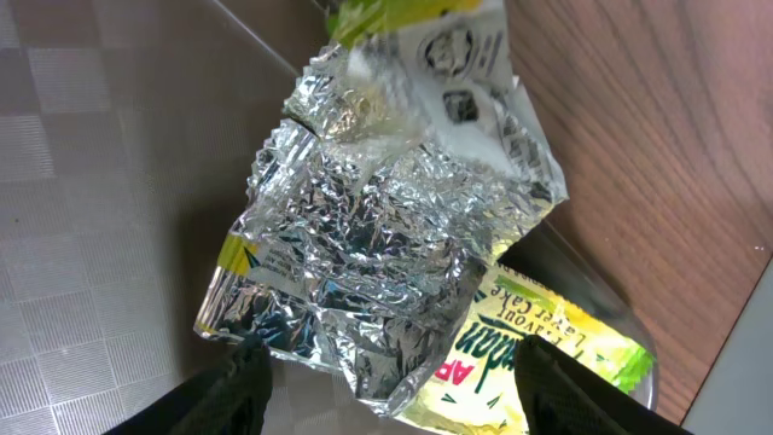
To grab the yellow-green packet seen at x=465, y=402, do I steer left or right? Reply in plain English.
It's right for the yellow-green packet seen at x=465, y=402.

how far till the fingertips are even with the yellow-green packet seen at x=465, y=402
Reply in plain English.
Something like 6 mm.

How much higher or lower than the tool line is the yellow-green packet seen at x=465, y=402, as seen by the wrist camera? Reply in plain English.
Around 24 mm down, I think.

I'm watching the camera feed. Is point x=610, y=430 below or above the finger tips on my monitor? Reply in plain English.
In the shot, point x=610, y=430 is below the finger tips.

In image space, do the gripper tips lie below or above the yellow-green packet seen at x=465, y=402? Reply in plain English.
The gripper tips appear above the yellow-green packet seen at x=465, y=402 in the frame.

